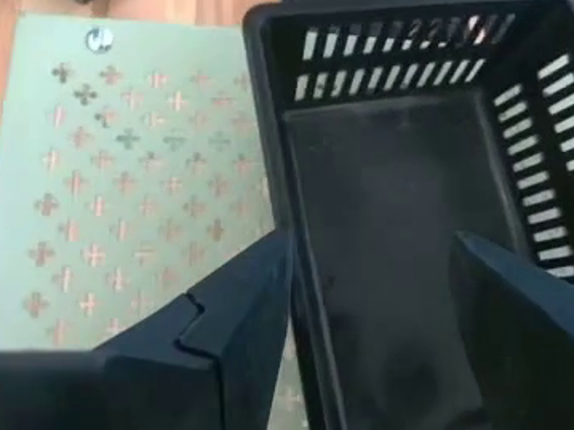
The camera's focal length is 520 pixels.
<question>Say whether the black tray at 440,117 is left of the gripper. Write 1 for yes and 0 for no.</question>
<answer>0</answer>
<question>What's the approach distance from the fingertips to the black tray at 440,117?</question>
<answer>About 10.9 centimeters.</answer>
